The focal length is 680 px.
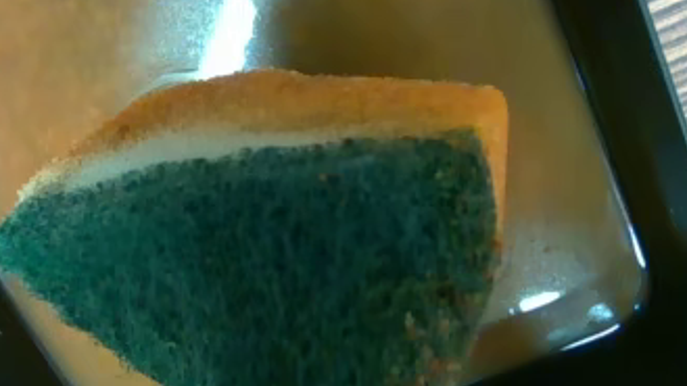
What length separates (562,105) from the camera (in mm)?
183

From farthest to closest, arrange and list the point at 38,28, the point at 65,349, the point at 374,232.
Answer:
the point at 65,349
the point at 38,28
the point at 374,232

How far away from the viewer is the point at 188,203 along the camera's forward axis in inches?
2.81

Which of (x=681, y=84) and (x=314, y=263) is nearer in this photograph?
(x=314, y=263)

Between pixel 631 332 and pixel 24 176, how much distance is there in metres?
0.181

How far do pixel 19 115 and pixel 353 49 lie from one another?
93 mm

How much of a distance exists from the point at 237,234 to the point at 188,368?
16 millimetres

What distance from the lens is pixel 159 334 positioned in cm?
7.4

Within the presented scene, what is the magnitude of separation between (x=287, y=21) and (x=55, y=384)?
0.429ft

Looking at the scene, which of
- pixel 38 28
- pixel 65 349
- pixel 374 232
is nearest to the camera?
pixel 374 232

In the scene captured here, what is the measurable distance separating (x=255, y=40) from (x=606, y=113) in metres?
0.094

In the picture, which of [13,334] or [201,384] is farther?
[13,334]

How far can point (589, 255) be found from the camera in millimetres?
197

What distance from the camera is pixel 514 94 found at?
182mm

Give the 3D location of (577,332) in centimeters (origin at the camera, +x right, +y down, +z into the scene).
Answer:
(6.9, 4.1, 20.5)

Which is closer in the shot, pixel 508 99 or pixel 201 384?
pixel 201 384

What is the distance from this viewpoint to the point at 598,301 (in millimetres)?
202

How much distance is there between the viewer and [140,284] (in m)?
0.074

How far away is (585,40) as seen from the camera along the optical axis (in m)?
0.173

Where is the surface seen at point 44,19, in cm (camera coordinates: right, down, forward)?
(-7.9, -4.6, 17.3)

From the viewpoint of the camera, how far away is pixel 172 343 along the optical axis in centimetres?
7.4

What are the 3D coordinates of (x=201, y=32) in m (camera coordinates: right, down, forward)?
(-0.037, -0.042, 0.175)

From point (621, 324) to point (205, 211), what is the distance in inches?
6.59
